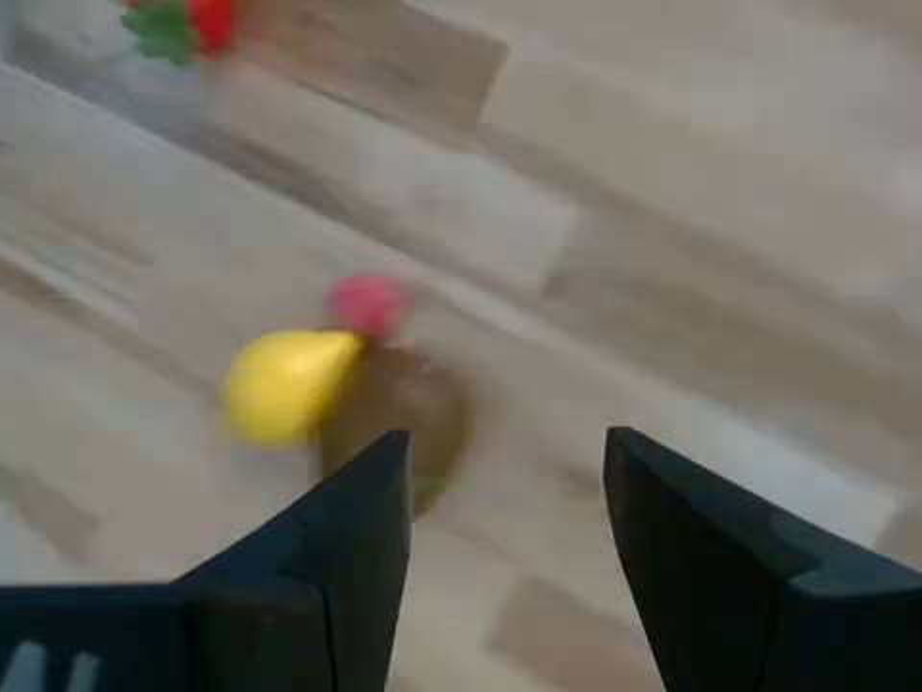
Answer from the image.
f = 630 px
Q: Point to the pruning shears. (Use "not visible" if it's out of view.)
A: not visible
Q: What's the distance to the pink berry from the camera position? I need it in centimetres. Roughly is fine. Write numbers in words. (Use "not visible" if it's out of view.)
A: Twenty-three centimetres
